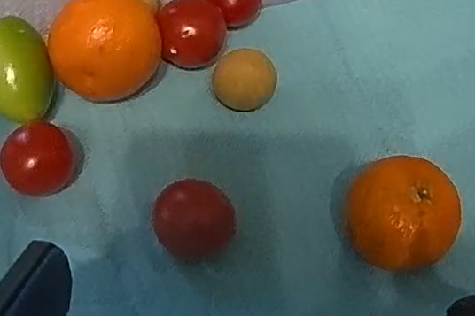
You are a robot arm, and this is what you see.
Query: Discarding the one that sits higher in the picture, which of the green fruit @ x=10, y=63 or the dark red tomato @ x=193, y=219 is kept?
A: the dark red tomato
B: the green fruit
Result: A
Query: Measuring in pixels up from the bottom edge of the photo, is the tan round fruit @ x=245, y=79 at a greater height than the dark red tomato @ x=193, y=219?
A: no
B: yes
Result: B
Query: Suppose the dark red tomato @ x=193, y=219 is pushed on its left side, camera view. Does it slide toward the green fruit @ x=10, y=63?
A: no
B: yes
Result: A
